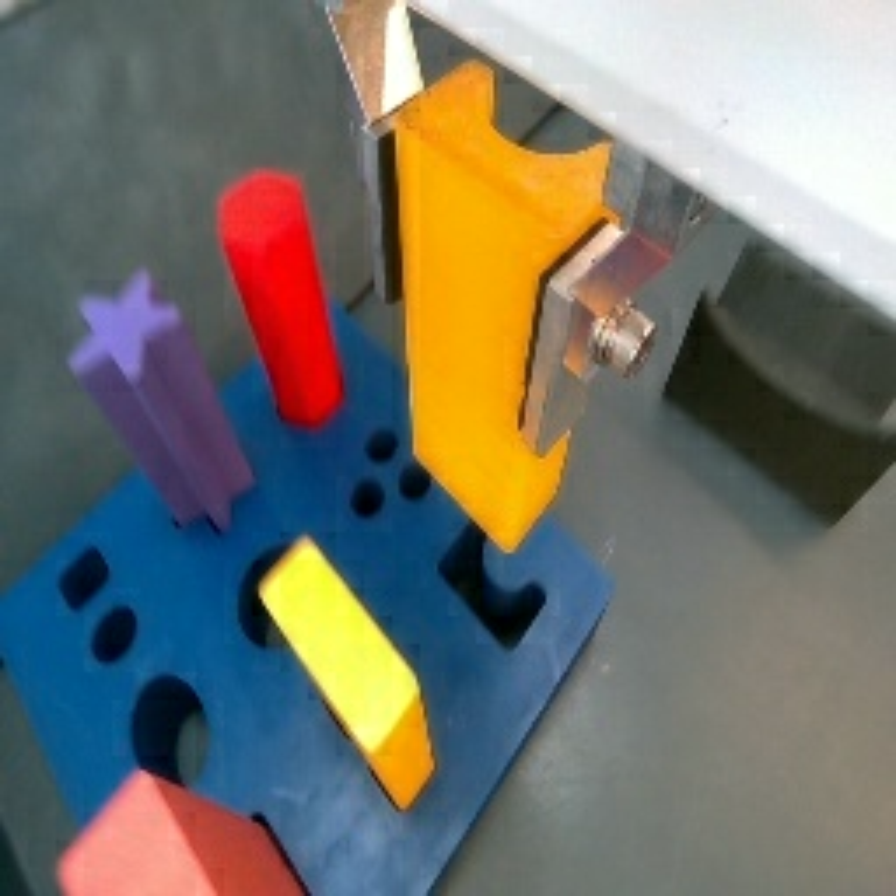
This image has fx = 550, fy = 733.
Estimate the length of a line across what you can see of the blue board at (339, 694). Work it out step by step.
Actual size: about 22.8 cm
Opposite edges: (126, 484), (470, 823)
Size in pixels = sqrt((470 - 126)^2 + (823 - 484)^2) = 483 px
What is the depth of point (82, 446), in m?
0.329
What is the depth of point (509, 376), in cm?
14.1
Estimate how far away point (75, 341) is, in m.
0.324
